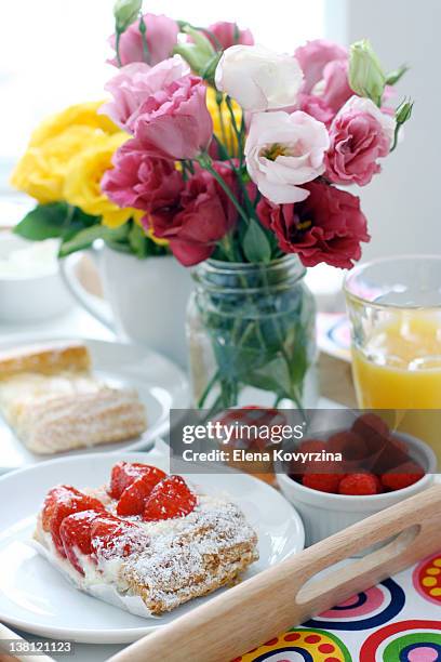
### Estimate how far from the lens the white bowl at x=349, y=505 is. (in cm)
approx. 84.4 cm

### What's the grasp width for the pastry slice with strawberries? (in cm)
approx. 7.8 cm

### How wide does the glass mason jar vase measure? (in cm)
approx. 9.1 cm

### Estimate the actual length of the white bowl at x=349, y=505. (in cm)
approx. 8.1 cm

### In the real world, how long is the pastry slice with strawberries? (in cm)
approx. 11.9 cm

